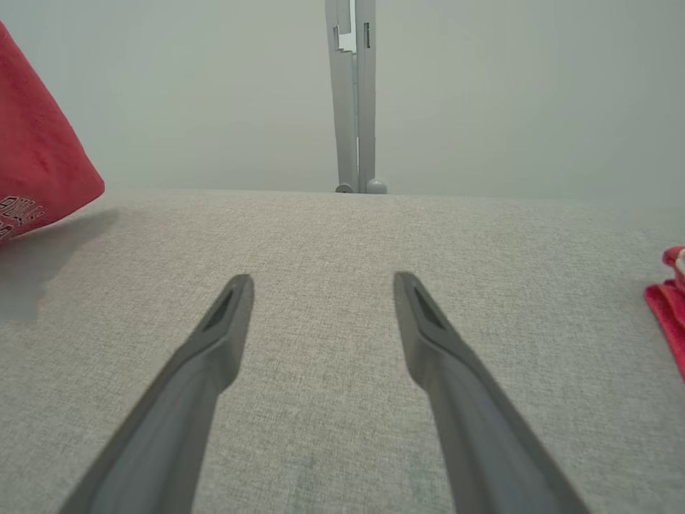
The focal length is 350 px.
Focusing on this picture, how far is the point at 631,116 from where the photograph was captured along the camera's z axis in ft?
1.704

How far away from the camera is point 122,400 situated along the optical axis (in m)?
0.175

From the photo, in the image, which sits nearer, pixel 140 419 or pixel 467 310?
pixel 140 419

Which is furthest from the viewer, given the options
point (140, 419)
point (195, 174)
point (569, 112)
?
point (195, 174)

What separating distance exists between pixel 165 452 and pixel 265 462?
0.108 m

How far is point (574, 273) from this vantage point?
24.1cm

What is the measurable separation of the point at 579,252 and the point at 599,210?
7.5 centimetres

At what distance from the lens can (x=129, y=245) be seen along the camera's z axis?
295mm

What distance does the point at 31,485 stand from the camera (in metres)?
0.144

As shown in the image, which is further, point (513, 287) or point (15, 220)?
point (15, 220)

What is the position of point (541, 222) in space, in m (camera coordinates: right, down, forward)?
(0.159, -0.028, 0.295)

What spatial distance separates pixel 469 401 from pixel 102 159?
91.0 cm

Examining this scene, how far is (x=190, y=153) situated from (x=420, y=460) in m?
0.706

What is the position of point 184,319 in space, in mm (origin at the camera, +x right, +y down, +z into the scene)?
(-101, 40, 218)

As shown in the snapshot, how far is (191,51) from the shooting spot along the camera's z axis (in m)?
0.576

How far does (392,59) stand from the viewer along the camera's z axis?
1.768ft

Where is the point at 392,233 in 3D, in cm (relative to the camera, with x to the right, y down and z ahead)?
(4.0, -1.9, 29.0)

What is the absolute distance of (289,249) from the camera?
275 millimetres

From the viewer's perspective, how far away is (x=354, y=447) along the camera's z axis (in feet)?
0.510

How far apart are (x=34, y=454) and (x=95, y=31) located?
0.722 m

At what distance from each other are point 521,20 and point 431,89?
0.454 feet

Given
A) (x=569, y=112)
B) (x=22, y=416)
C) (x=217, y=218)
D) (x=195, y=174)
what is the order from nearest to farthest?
1. (x=22, y=416)
2. (x=217, y=218)
3. (x=569, y=112)
4. (x=195, y=174)

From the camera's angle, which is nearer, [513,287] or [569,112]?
[513,287]
